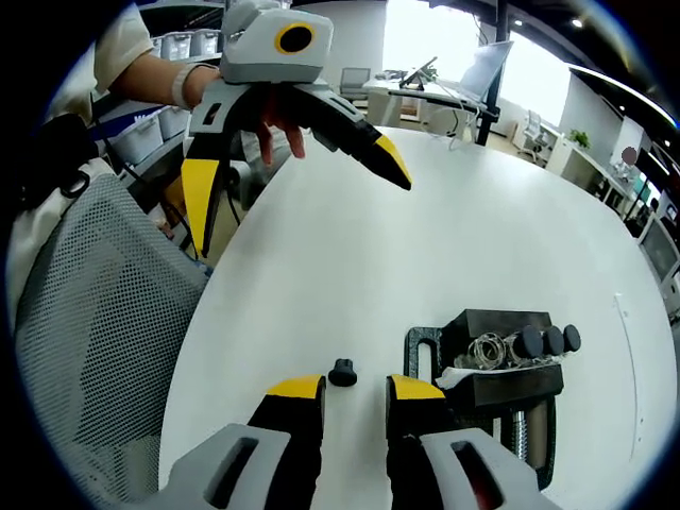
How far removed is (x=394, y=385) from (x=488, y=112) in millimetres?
744

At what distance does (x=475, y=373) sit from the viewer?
0.10m

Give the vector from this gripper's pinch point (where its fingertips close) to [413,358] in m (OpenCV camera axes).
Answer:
(0.041, 0.001, 0.020)

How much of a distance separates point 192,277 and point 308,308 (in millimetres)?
128

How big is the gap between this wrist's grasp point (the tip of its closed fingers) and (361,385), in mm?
22

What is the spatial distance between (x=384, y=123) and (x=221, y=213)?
1489 millimetres

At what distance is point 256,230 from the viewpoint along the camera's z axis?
23.3 centimetres

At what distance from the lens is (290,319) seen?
0.17 m

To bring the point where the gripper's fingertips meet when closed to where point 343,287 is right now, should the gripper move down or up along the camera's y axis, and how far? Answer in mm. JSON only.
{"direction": "up", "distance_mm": 46}

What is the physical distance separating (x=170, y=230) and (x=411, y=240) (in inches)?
57.70

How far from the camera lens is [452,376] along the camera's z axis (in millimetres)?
103

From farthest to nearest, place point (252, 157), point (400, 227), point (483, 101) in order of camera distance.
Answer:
point (252, 157), point (483, 101), point (400, 227)

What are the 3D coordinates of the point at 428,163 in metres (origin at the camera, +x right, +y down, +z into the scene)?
(0.138, -0.185, 0.345)

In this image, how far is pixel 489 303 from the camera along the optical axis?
0.578 feet

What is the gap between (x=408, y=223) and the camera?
24.0 cm

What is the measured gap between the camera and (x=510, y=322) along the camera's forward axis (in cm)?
11.8

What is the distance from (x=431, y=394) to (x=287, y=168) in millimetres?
352

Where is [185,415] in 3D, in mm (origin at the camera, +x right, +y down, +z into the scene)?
(-128, 115, 111)

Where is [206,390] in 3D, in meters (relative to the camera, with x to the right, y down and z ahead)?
(-0.109, 0.093, 0.128)

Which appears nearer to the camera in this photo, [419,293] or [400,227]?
[419,293]

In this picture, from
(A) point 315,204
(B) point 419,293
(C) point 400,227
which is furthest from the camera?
(A) point 315,204

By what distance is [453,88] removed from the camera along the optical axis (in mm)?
527

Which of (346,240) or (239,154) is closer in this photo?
(346,240)

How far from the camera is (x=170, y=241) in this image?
0.17 m

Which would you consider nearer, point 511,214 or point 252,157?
point 511,214

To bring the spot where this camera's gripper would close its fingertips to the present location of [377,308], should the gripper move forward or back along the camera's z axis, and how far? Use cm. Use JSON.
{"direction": "forward", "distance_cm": 5.0}

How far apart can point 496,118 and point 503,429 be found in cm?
81.0
